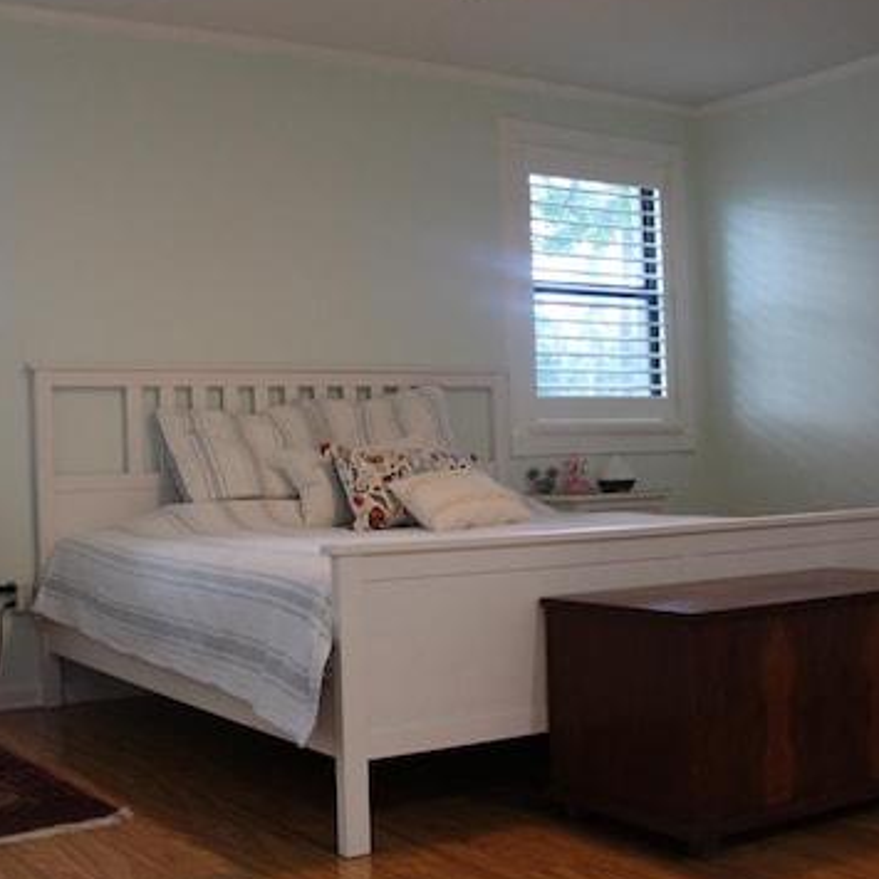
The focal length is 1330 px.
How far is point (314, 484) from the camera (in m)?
4.293
